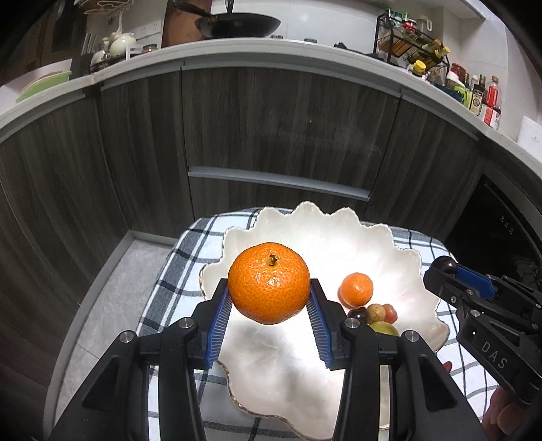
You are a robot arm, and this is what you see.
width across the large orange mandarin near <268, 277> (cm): 4.3
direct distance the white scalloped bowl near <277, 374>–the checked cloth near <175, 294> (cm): 15.3
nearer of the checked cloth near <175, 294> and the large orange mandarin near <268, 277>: large orange mandarin
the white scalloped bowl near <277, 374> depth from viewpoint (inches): 6.7
